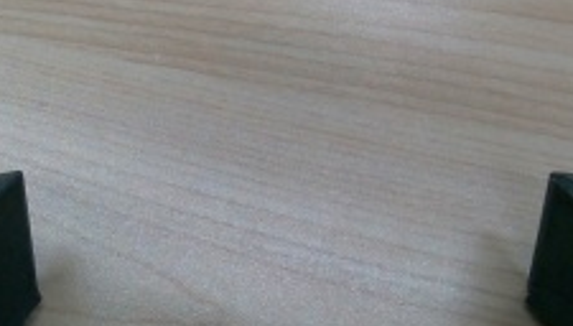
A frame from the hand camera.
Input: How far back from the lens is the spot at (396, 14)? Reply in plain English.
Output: The spot at (396, 14) lies at roughly 13 centimeters from the camera.
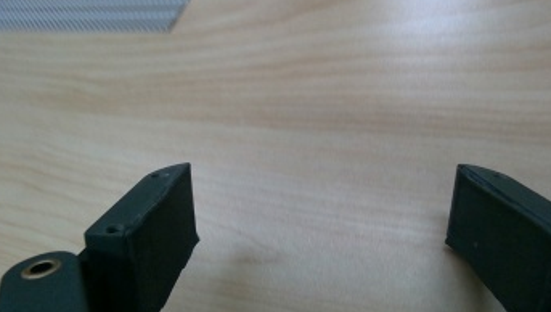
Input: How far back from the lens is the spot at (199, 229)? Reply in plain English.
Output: The spot at (199, 229) lies at roughly 12 centimeters from the camera.
